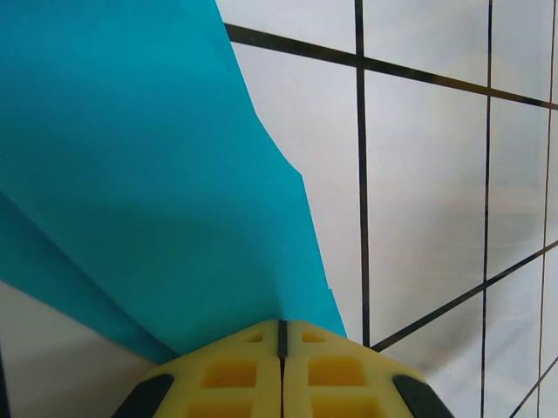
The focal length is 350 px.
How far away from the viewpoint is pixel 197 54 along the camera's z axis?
7.5cm

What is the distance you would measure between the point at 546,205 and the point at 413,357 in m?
0.17

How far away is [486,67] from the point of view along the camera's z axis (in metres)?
0.17

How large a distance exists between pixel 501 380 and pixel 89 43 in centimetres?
26.1

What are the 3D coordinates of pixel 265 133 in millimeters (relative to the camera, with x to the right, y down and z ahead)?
(-3, -20, 89)

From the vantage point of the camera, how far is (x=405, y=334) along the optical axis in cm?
13.7

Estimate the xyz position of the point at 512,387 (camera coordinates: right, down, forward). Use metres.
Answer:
(0.151, 0.113, 0.219)

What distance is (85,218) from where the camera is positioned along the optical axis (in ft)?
0.21

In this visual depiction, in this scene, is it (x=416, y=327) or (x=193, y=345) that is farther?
(x=416, y=327)

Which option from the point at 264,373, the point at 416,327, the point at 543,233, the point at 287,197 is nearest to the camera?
the point at 264,373

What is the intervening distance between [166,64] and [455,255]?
14.7 cm

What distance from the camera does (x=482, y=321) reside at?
0.18 metres

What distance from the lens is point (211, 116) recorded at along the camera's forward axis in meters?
0.08

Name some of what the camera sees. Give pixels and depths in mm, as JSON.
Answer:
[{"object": "paper", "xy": [148, 174], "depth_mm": 70}]

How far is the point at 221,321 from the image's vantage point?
0.271 feet

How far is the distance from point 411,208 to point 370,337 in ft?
0.17

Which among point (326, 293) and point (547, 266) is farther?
point (547, 266)

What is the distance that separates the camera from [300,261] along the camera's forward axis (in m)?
0.10
